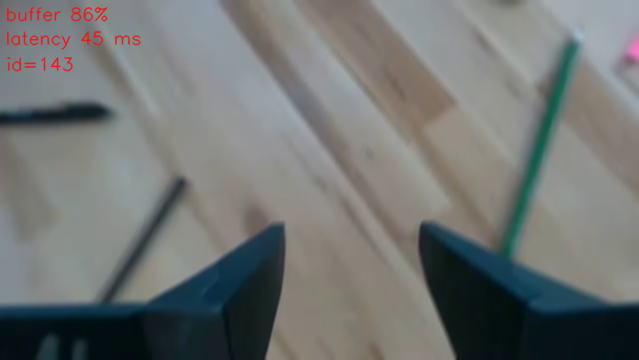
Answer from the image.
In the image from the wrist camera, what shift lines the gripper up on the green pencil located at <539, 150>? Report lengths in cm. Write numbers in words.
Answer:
Twelve centimetres to the right, zero centimetres up
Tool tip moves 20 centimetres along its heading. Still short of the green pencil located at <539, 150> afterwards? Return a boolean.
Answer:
False
